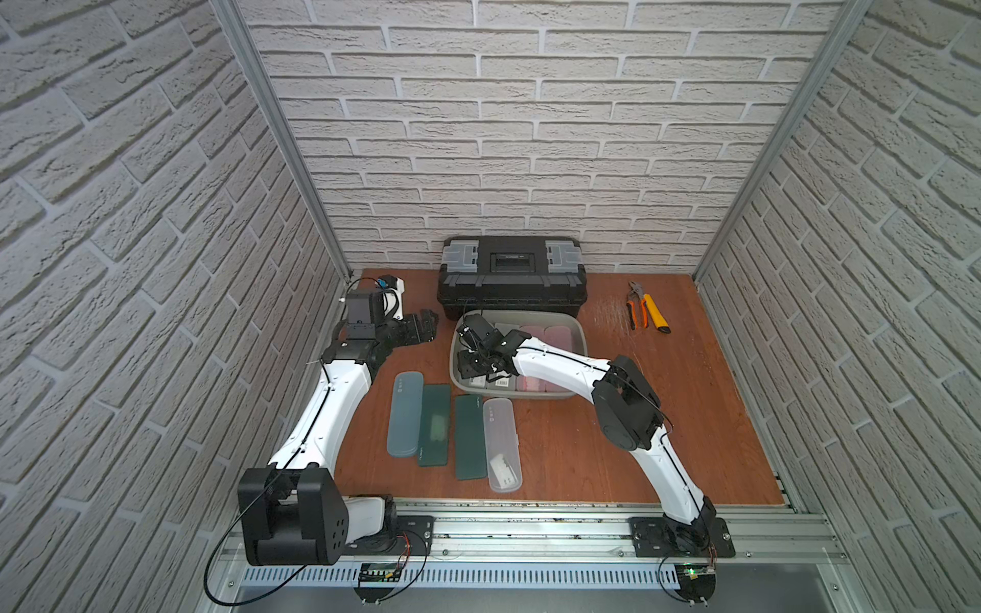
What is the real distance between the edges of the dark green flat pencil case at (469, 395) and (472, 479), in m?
0.197
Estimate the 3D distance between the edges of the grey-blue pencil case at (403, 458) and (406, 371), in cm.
21.9
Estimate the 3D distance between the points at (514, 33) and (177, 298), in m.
0.794
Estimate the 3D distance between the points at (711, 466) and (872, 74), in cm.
83.9
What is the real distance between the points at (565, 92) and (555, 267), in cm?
41.4
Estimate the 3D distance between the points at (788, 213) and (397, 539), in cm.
113.9
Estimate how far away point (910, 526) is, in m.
0.617
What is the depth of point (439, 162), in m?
0.972
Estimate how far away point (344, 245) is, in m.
1.185
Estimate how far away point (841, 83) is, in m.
0.748
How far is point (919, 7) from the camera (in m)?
0.611
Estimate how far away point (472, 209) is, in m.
1.085
